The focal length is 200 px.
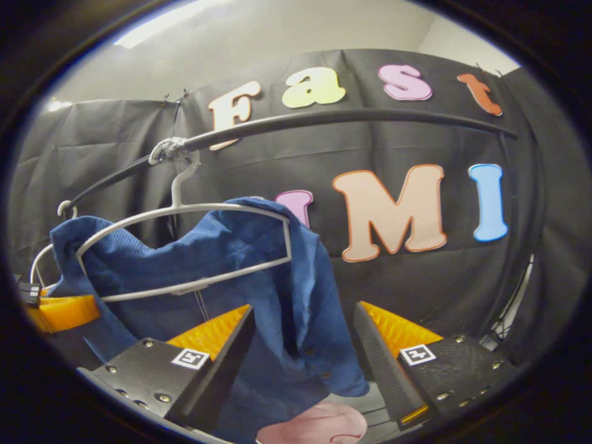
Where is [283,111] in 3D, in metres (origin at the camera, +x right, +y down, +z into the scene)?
(-0.048, -0.461, 0.617)

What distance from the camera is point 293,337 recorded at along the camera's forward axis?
292mm

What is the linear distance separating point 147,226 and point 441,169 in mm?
1101

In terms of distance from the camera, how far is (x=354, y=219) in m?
0.570

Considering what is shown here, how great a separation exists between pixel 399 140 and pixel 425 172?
5.43 inches

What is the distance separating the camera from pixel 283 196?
0.638 meters

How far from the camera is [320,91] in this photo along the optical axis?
1.860 ft

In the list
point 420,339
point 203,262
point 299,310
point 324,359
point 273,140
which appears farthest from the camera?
point 273,140

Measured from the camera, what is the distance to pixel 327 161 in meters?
0.582

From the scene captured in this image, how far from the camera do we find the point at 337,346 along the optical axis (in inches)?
11.71

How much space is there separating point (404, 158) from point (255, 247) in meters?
0.522

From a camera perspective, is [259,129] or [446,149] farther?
[446,149]

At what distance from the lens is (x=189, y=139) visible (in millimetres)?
178

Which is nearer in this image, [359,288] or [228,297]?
[228,297]

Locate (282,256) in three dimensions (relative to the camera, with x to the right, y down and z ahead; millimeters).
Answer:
(-19, 54, 266)

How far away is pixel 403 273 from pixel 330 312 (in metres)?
0.395

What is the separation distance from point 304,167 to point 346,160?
0.137m

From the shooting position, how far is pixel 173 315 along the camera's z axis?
0.193m

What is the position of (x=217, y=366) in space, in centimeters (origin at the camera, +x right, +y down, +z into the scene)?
(-3.7, 7.4, 6.1)

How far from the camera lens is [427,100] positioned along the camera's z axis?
0.439 metres

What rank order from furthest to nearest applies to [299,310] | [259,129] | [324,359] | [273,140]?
[273,140], [324,359], [299,310], [259,129]

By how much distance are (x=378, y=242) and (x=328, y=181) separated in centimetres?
26.1

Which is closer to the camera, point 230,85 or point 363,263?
point 363,263
